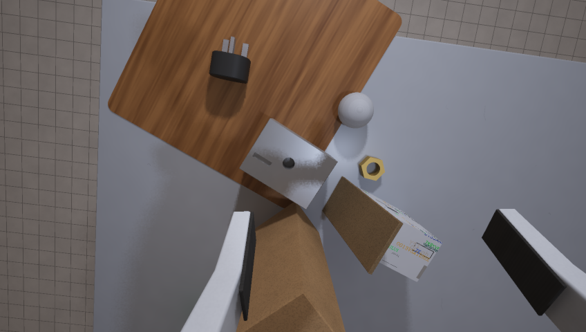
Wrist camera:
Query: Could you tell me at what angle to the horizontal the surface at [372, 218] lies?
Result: 78°
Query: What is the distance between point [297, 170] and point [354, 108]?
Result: 8.9 centimetres
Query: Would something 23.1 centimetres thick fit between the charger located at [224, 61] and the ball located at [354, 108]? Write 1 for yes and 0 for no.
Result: 0
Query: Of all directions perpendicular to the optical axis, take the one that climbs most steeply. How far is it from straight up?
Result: 81°
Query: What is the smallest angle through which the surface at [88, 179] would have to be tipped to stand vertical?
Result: 90°
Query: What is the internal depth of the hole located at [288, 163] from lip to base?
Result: 2.2 centimetres
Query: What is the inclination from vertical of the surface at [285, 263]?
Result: 0°
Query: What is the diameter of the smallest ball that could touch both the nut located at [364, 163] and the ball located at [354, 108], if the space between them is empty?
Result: 3.8 centimetres
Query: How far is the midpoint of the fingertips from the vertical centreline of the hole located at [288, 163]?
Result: 3.4 centimetres
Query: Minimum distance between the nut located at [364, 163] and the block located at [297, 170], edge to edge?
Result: 3.7 centimetres
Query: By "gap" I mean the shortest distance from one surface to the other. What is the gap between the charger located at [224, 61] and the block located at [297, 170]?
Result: 4.8 centimetres
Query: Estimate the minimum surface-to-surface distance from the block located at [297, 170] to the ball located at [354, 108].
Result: 3.8 centimetres
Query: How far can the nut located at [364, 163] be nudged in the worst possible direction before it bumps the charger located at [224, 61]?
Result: 16.3 centimetres
